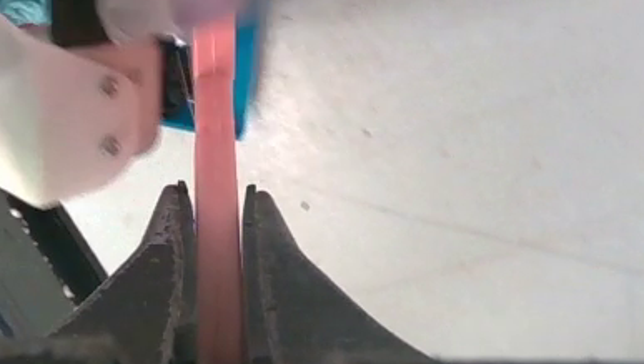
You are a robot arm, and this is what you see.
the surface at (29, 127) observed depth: 18.8 cm
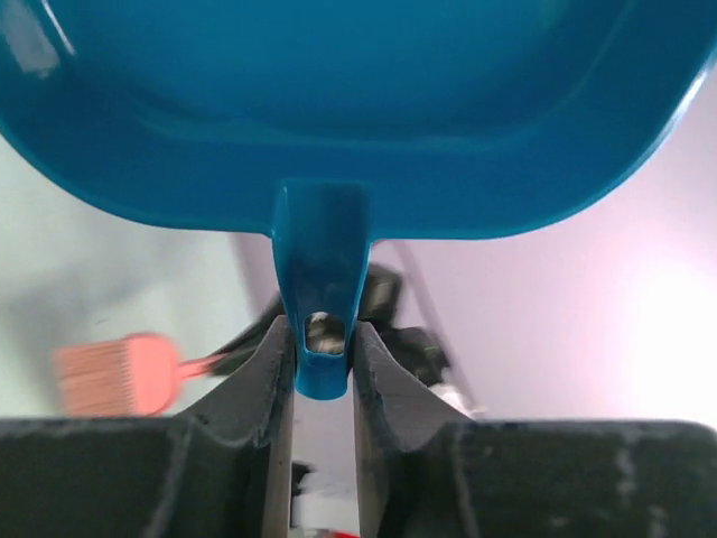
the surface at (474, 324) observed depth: 86.6 cm
